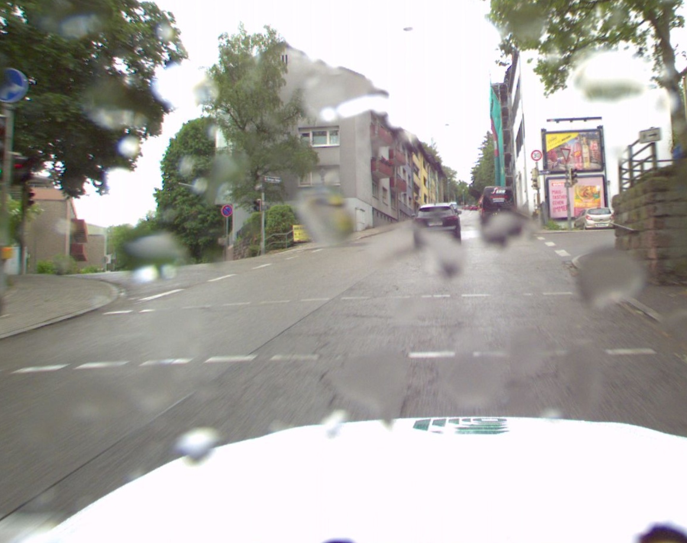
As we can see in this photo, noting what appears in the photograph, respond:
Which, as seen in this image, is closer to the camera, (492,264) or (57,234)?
(492,264)

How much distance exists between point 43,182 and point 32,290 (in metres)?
65.9

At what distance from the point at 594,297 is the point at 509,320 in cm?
217

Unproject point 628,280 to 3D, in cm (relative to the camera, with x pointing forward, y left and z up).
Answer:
(984, -522, -19)

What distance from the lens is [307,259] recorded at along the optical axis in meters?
20.1

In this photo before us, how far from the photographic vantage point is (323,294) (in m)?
10.8

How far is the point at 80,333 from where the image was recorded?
30.6ft

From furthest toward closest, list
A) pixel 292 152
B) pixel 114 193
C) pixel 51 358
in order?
pixel 292 152, pixel 114 193, pixel 51 358

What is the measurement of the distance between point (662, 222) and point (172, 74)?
14.8 m

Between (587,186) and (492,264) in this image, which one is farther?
(587,186)

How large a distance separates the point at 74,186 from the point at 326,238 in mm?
13739

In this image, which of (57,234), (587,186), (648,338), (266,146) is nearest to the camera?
(648,338)

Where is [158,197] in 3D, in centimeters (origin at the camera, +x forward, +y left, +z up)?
(6620, 1918, 819)

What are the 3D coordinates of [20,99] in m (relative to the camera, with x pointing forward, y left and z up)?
(11.16, 5.59, 3.09)

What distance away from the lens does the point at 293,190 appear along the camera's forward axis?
41377 millimetres

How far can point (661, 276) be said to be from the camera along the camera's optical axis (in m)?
9.19

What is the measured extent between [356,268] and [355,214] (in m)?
25.4

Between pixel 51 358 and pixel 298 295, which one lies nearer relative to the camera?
pixel 51 358

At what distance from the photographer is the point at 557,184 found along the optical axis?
35564 millimetres

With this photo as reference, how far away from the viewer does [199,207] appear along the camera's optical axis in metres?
61.7

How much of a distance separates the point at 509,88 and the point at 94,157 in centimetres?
3547

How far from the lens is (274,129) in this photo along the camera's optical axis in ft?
129

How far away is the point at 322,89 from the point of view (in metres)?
40.9
